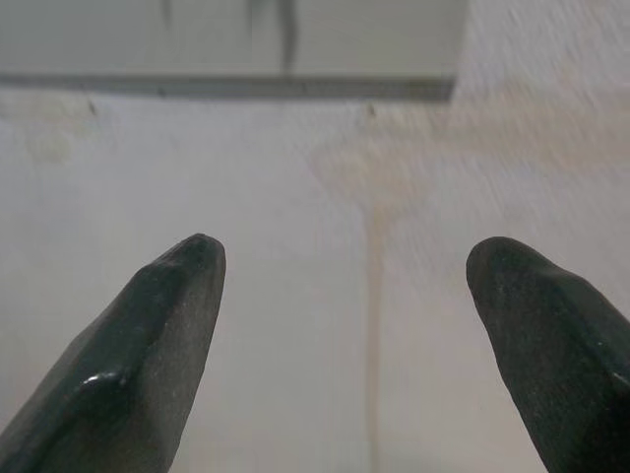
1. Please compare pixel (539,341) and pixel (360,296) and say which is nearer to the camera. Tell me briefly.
That's pixel (539,341).
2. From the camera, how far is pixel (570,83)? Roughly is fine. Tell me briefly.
It's 0.15 m away.
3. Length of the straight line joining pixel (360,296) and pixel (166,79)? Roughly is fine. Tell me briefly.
~0.15 m
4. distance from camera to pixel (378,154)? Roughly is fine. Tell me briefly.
0.18 m, roughly.
